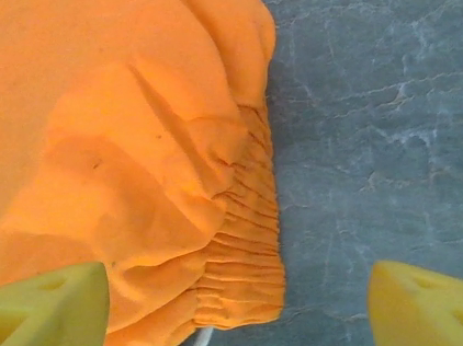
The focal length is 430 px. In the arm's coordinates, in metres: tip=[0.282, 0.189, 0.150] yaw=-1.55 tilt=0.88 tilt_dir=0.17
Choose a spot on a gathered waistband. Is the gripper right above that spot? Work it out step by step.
Gathered waistband: at (244, 267)
Where the gripper would land: (283, 297)
Error right in the image ≈ -0.015 m
Error up in the image ≈ 0.011 m
Image right, in the arm's axes = (cos(yaw), sin(yaw)) = (cos(-1.55), sin(-1.55)) = (0.021, -1.000)
Image up, in the arm's axes = (-sin(yaw), cos(yaw)) = (1.000, 0.021)
Move = error right · image right + error up · image up = -0.015 · (0.021, -1.000) + 0.011 · (1.000, 0.021) = (0.011, 0.015) m
Target = tip + move = (0.282, 0.189) + (0.011, 0.015) = (0.293, 0.204) m
Length of the move = √(0.011² + 0.015²) = 0.019 m
Lined up (within 0.02 m)? 0.019 < 0.02, so yes
